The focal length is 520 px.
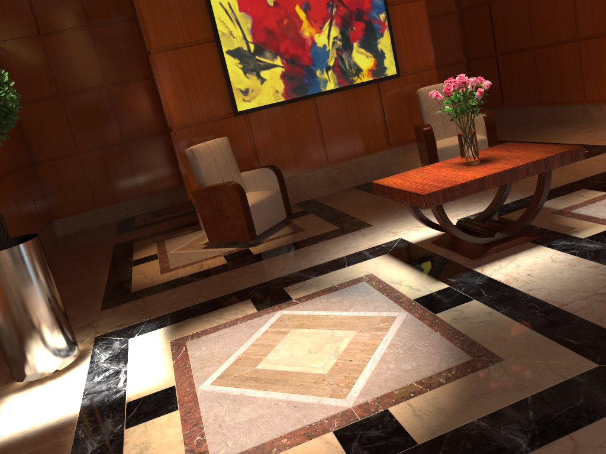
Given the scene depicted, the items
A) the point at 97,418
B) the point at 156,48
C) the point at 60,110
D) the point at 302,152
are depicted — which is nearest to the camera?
the point at 97,418

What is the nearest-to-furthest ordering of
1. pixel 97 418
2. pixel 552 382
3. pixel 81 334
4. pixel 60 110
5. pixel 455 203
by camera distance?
pixel 552 382
pixel 97 418
pixel 81 334
pixel 455 203
pixel 60 110

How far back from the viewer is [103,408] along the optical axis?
8.38 feet

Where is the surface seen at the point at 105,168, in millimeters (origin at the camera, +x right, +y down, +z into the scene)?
(-2794, -537, 7423)

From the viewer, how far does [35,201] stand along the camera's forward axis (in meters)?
6.62

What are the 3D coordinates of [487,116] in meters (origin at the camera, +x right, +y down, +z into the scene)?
(1.91, -0.93, 5.42)

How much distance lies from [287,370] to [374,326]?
1.75 ft

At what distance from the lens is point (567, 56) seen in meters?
6.83

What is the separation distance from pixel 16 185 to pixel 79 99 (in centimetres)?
176

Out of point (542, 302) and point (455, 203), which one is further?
point (455, 203)

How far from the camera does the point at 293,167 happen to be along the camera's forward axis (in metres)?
5.96

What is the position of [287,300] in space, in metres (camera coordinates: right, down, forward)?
(-0.10, 0.60, 3.36)

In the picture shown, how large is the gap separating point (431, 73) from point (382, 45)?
29.3 inches

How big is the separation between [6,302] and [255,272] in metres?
1.68

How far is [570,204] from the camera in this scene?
3.91 m

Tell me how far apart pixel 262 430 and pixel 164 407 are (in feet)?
1.93

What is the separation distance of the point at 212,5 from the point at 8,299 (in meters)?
3.63

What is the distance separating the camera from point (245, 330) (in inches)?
120

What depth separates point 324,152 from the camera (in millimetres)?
6061

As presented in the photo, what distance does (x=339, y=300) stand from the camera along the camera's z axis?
125 inches

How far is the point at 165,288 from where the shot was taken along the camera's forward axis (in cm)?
414

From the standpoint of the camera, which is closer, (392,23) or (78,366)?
(78,366)

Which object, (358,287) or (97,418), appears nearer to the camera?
(97,418)
